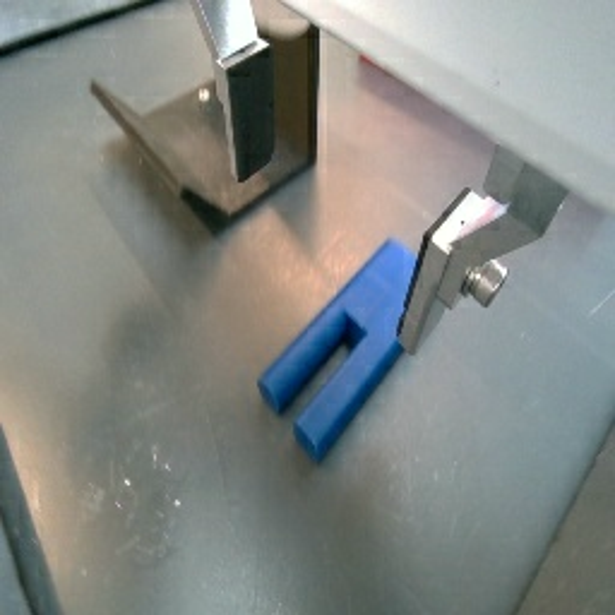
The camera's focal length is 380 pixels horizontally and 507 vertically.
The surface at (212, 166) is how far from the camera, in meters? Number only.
0.26
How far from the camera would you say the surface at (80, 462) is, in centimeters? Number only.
17
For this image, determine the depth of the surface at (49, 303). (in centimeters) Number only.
21
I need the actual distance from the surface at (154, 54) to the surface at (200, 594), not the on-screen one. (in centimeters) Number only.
36
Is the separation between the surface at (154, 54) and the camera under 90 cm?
Yes
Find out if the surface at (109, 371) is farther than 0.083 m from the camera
Yes
